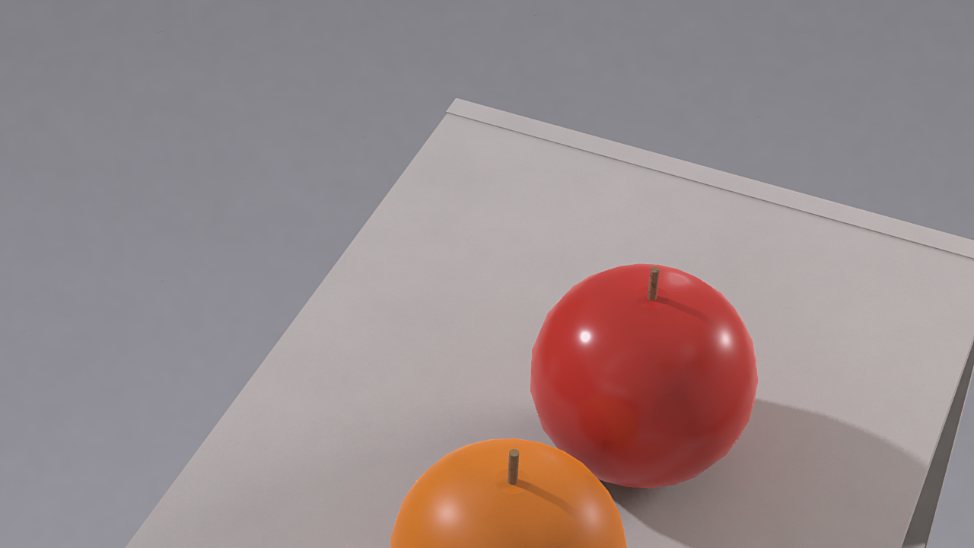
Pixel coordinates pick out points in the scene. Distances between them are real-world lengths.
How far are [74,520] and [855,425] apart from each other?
1.63m

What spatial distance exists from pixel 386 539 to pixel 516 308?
0.10 m

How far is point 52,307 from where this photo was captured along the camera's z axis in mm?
2358

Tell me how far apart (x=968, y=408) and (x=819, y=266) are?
1695mm

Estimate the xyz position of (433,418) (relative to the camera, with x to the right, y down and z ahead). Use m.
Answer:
(-0.016, 0.043, 0.588)

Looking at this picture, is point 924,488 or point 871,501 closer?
point 871,501

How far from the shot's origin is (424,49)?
277.7 centimetres

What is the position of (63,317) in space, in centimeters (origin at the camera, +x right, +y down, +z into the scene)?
(-49.6, 5.1, 234.5)

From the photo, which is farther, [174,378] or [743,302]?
[174,378]

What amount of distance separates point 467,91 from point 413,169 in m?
2.04

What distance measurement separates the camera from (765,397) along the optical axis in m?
0.60

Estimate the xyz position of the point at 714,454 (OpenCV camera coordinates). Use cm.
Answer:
(6.2, 4.9, 54.6)

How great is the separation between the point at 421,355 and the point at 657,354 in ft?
0.33

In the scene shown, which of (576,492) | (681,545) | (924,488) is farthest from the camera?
(924,488)

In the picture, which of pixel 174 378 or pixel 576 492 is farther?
pixel 174 378

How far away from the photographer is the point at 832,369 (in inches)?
23.98

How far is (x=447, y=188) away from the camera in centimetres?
67.0

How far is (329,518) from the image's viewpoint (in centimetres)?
55.8

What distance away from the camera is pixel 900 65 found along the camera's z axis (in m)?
2.78

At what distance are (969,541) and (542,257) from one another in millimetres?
1586

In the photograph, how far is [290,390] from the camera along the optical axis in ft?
1.95

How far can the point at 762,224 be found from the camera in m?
0.66

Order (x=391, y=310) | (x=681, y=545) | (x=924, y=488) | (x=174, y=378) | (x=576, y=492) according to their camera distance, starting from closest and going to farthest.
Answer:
(x=576, y=492) < (x=681, y=545) < (x=391, y=310) < (x=924, y=488) < (x=174, y=378)
